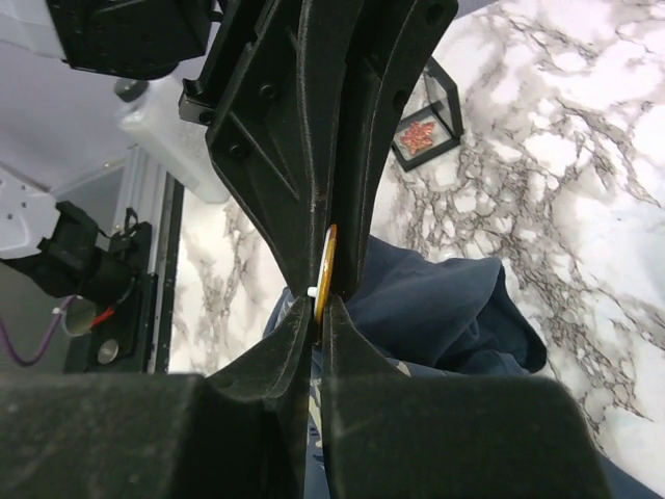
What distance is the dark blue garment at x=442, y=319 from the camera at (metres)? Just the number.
0.20
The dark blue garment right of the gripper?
Yes
